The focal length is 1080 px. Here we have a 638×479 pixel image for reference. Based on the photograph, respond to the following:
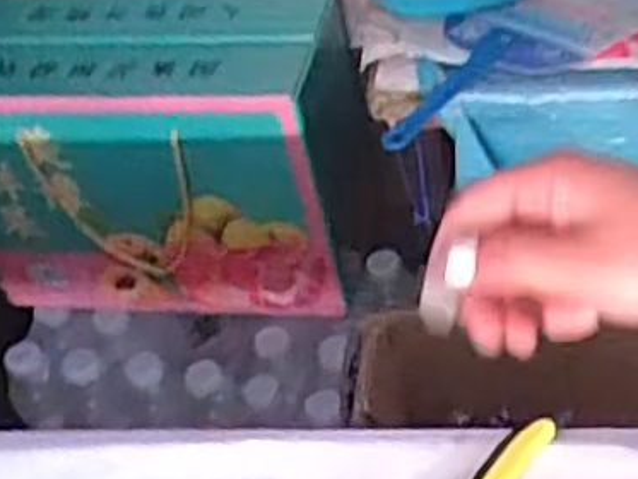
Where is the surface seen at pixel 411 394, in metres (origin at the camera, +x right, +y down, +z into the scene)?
(0.072, 0.120, 0.830)

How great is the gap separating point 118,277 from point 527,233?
0.651 metres

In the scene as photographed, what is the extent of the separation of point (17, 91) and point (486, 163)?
1.226 ft

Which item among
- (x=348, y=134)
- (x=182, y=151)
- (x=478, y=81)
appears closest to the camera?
(x=478, y=81)

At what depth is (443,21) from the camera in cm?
70.6

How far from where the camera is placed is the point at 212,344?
100.3 cm

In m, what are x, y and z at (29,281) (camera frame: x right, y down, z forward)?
(-0.253, 0.040, 1.025)

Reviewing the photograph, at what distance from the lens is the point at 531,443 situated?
0.496 metres

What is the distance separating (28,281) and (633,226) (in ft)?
2.442

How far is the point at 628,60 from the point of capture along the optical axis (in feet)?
2.180

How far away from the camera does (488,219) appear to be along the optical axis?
0.406 metres

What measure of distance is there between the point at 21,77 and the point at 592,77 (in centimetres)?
45.7

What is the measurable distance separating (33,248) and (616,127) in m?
0.540

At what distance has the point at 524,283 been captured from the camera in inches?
15.47

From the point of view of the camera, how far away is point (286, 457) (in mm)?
531

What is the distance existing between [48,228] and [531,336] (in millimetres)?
628

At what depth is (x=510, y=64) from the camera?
2.213ft

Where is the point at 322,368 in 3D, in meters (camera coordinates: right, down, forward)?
(0.004, 0.113, 0.948)

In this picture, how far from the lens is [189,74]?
2.817ft

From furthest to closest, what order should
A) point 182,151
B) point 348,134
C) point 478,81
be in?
point 348,134
point 182,151
point 478,81

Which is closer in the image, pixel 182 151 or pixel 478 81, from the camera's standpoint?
pixel 478 81

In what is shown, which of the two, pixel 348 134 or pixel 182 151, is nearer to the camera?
pixel 182 151
